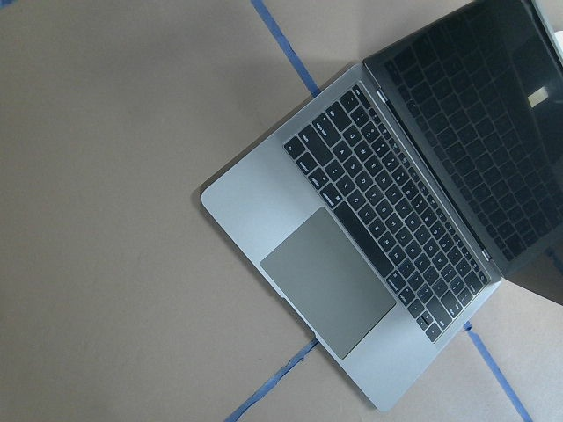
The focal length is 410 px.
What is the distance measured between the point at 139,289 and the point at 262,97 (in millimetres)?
207

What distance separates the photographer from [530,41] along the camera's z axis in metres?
0.255

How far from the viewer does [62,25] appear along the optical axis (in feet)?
1.072

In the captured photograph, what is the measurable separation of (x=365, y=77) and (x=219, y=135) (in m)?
0.161

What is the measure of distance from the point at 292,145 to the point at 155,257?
163 millimetres

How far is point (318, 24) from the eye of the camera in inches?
15.72

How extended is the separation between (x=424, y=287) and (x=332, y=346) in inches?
4.82

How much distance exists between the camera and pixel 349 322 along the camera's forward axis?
0.421 metres

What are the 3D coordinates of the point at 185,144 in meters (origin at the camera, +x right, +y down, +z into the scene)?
(-0.086, -0.061, 0.363)

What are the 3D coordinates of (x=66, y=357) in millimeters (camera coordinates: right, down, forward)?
(-179, 120, 340)

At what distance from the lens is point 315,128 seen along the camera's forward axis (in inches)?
15.76

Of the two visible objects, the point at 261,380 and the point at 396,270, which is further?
the point at 396,270

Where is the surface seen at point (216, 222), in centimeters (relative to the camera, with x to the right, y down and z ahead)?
(-6.0, 0.9, 37.6)

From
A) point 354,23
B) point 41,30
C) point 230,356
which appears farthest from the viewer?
point 354,23

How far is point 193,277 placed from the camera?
1.218 feet

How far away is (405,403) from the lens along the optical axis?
455 millimetres

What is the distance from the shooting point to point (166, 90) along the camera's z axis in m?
0.355

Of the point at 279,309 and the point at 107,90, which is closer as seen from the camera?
the point at 107,90

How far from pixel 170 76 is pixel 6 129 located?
0.135 m

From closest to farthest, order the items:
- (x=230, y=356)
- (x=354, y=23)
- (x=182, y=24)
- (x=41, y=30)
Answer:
(x=41, y=30) → (x=182, y=24) → (x=230, y=356) → (x=354, y=23)

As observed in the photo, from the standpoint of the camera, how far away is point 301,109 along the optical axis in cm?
39.6

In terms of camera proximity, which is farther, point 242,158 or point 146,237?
point 242,158

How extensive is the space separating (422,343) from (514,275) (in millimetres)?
133
